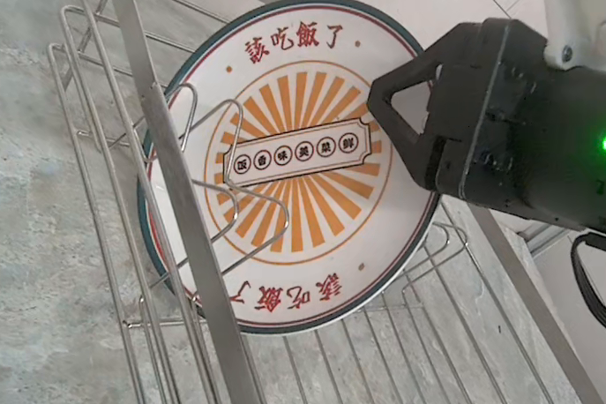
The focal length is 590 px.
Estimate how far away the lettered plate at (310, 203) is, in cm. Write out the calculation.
True size ≈ 15.4 cm
Edges: (275, 3), (357, 307)
Size in the image = √((357 - 275)² + (307 - 3)²) = 315 px
Distance from the camera = focal length × true size / size in the image = 590 × 15.4 / 315 = 28.8 cm
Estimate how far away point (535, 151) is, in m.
0.23
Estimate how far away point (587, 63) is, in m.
0.23
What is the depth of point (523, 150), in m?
0.23
